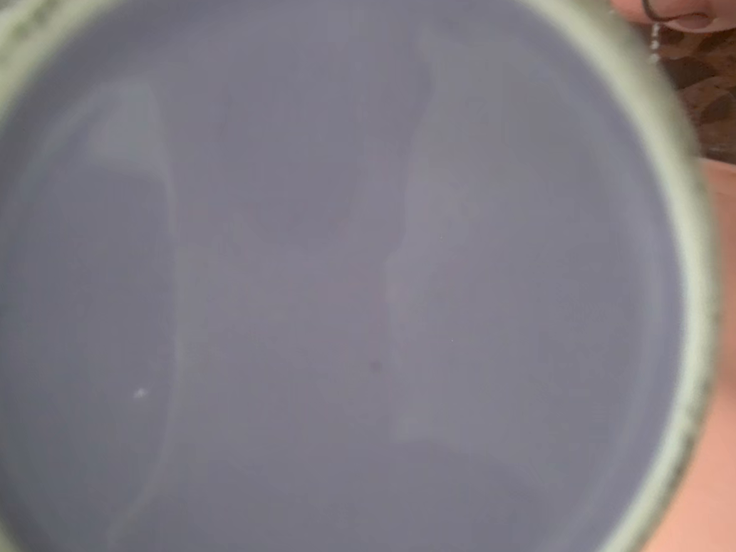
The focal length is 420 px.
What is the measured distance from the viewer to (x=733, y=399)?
20.8 centimetres

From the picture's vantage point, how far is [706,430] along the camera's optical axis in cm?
20.9

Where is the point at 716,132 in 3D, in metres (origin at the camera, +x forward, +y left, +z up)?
(0.250, -0.189, 0.073)

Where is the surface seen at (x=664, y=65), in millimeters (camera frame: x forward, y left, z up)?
(278, -181, 121)

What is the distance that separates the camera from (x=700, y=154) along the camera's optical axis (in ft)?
0.82

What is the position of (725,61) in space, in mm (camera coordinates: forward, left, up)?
(259, -200, 113)

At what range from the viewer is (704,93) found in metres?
0.26

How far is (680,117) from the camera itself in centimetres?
25.2

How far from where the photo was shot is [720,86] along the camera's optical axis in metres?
0.26

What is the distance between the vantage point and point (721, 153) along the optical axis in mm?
245

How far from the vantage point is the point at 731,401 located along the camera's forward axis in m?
0.21

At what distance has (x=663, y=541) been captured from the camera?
0.674 feet
